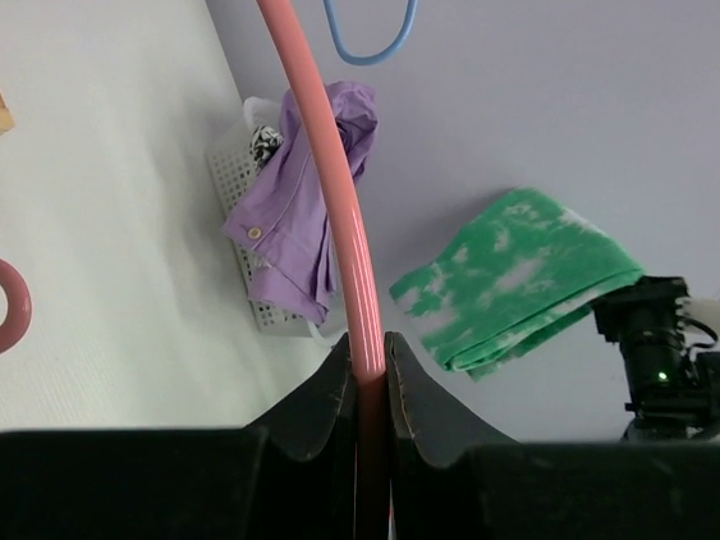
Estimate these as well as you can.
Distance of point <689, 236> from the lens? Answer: 74.1 cm
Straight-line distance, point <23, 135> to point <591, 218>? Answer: 74.5 cm
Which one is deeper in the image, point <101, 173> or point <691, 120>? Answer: point <691, 120>
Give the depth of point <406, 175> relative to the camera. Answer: 85.6 cm
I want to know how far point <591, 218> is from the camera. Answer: 77.9 cm
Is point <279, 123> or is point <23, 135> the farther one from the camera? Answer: point <279, 123>
